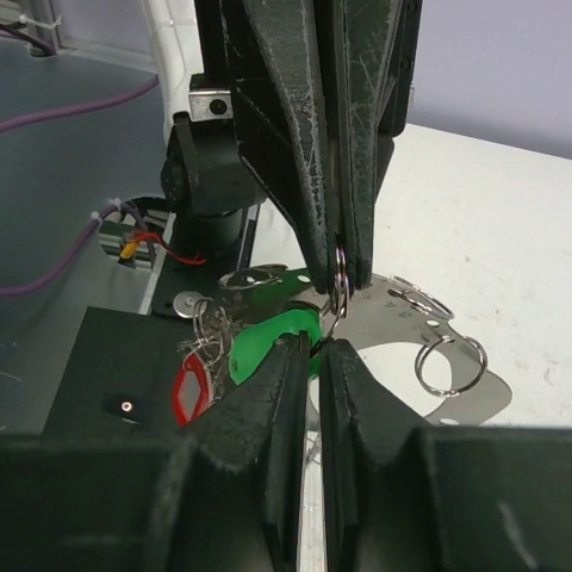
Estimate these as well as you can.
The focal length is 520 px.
From the end effector fingertips to the green-tagged key it is one centimetre.
